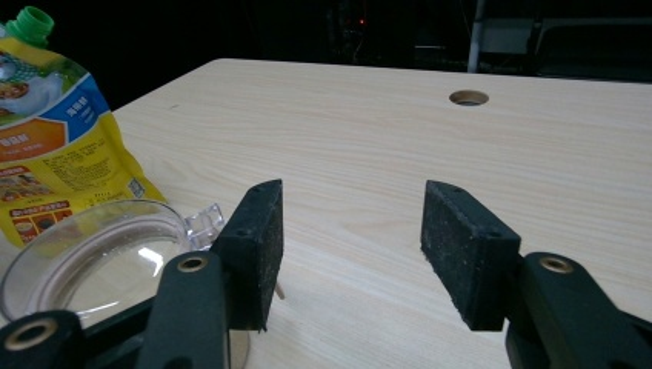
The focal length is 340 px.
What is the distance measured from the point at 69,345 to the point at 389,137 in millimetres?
371

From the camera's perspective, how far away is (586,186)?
0.29 metres

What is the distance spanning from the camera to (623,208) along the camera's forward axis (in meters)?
0.27

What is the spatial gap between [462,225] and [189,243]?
0.14 metres

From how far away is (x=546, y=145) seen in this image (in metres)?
0.35

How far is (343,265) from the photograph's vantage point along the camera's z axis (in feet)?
0.86

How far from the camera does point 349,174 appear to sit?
0.35 metres

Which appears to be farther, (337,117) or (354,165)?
(337,117)

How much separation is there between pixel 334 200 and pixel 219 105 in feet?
1.02

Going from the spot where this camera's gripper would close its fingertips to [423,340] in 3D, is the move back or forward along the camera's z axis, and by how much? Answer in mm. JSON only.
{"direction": "forward", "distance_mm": 97}

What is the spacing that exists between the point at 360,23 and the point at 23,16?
196.2 centimetres

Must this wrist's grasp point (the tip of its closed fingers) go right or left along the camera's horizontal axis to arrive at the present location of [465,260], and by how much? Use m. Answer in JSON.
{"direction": "right", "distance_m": 0.023}

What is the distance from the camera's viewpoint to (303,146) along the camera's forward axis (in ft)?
1.32

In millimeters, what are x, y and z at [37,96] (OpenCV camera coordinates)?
(-208, -64, 240)

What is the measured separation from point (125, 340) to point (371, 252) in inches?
8.64

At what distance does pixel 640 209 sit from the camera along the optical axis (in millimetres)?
267

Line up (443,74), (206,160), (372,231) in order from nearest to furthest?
(372,231), (206,160), (443,74)

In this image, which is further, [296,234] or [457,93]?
[457,93]

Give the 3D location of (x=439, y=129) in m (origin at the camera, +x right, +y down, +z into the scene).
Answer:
(0.134, -0.064, 0.395)

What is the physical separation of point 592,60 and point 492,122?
898 millimetres

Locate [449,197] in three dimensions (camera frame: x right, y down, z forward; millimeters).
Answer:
(33, 3, 87)

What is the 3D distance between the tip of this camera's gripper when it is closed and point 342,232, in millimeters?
180

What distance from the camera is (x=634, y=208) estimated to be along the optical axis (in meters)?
0.27

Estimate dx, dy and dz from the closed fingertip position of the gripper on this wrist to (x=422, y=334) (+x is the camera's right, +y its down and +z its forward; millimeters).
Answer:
(53, 89, 100)

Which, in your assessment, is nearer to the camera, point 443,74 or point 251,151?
point 251,151

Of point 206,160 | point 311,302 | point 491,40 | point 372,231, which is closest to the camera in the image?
point 311,302

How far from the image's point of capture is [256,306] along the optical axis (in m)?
0.07
